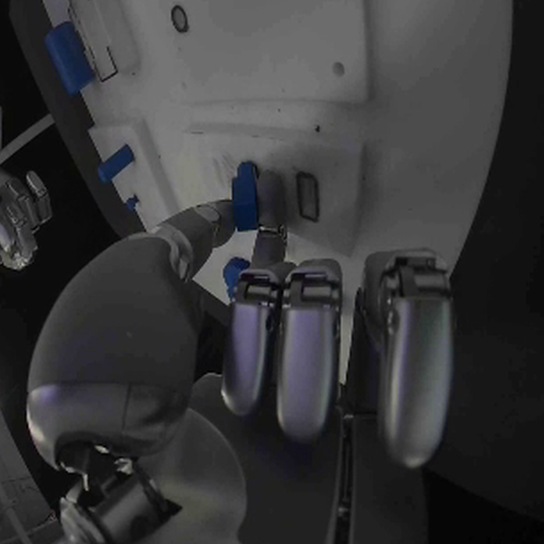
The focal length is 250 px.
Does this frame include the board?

Yes.

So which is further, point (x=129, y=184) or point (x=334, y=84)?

point (x=129, y=184)

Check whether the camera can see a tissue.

No.

